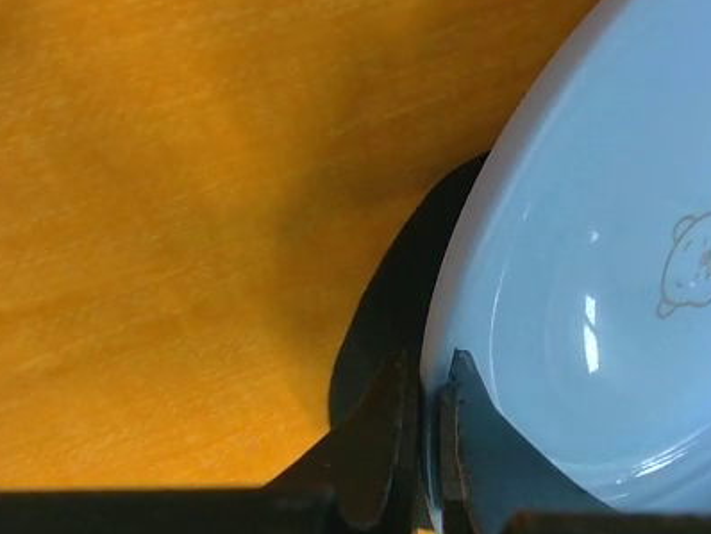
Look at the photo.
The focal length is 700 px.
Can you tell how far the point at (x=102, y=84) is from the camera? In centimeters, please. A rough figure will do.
12

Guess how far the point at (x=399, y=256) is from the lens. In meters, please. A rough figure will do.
0.15

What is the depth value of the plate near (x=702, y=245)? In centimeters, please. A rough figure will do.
17

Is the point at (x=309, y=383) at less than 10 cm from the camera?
no

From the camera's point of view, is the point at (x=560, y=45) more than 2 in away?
yes

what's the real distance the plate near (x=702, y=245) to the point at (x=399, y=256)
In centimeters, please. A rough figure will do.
8

